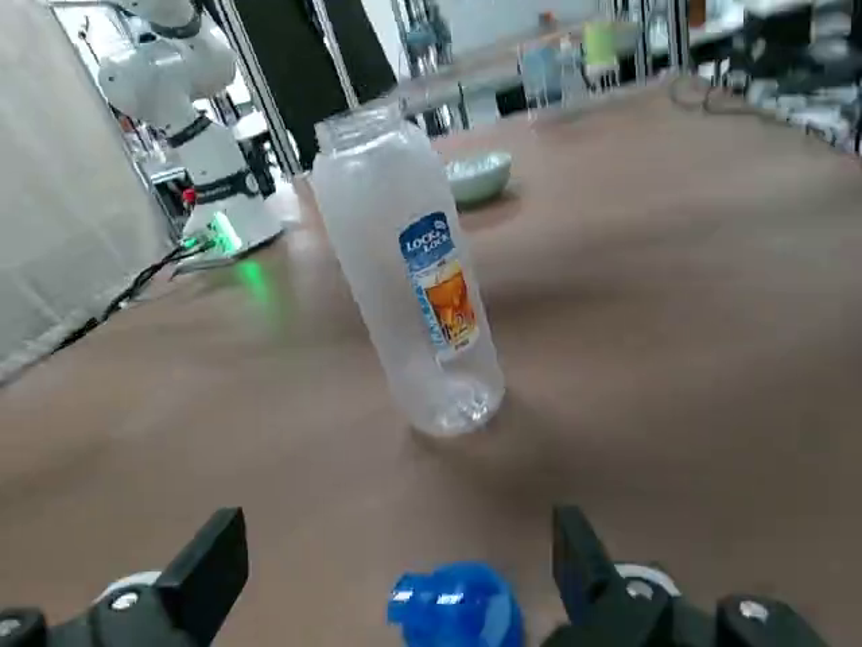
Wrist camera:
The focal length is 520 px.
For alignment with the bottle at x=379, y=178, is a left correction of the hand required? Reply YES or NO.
YES.
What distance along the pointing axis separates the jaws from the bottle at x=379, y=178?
17.7cm more.
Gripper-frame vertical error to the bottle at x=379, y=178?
Move the gripper 12.5cm up.
